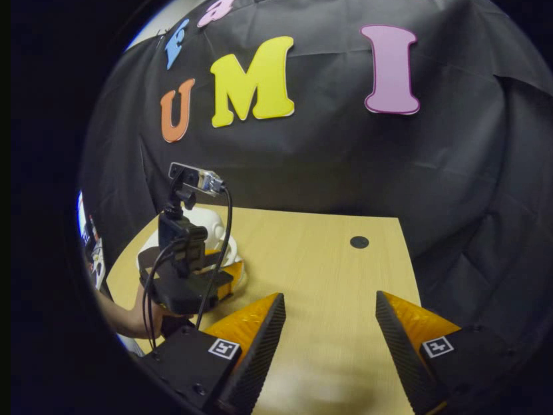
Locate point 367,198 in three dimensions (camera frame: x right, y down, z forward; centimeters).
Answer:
(31.5, -3.8, 71.3)

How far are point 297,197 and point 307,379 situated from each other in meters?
0.665

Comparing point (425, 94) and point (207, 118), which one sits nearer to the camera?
point (425, 94)

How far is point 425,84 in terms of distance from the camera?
445 millimetres

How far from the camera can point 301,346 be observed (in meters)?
0.354

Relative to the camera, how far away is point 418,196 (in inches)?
25.09

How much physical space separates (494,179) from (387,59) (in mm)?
614

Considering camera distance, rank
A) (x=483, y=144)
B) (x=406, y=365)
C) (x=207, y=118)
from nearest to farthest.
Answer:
1. (x=406, y=365)
2. (x=483, y=144)
3. (x=207, y=118)

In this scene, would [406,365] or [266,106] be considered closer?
[406,365]

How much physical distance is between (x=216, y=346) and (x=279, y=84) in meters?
0.753

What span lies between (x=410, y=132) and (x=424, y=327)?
0.664 meters

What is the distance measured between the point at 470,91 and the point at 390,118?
0.312 meters

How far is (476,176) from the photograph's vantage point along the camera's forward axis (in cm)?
51.4

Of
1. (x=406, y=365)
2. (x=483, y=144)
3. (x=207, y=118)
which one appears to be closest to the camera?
(x=406, y=365)

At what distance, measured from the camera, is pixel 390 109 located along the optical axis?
0.527 metres

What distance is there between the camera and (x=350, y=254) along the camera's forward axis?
581 millimetres

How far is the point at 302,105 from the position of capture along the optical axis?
2.054ft

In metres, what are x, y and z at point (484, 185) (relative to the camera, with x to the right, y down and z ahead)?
(0.733, -0.109, 0.516)

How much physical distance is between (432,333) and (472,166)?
753mm

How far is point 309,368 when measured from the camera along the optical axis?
0.995 feet

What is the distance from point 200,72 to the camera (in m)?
0.686

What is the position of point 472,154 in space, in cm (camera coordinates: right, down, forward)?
(62.1, -22.0, 48.3)

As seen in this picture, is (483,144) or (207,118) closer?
(483,144)
